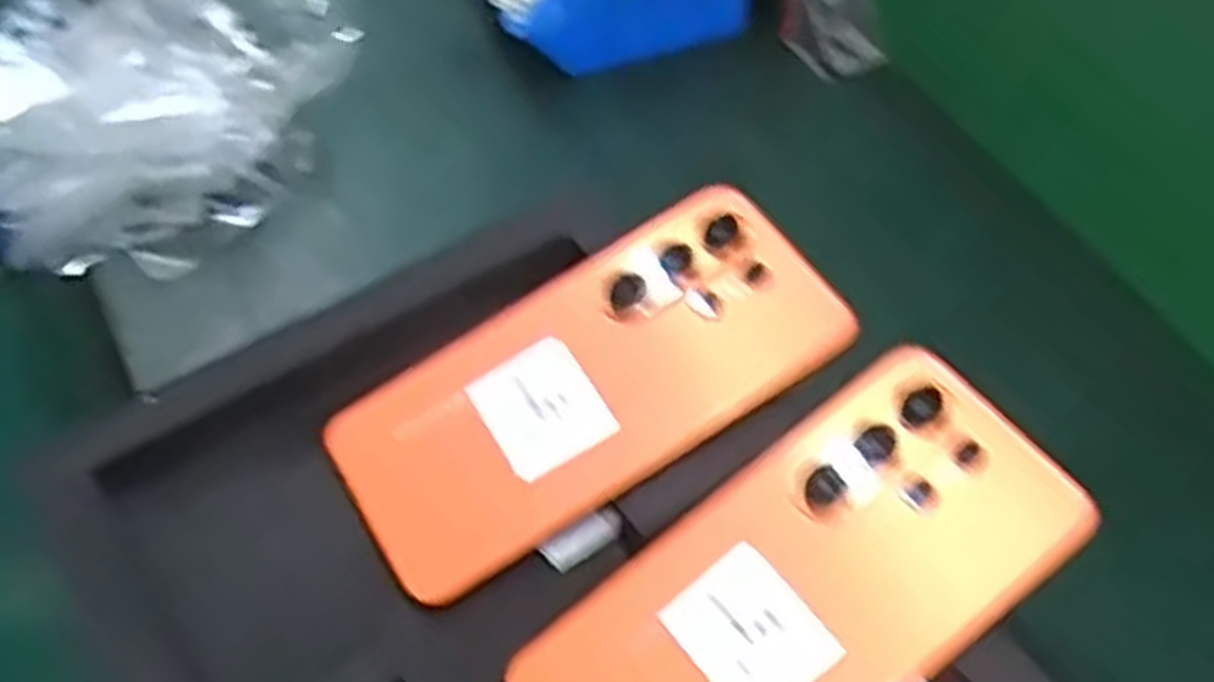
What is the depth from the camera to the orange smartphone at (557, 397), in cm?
38.0
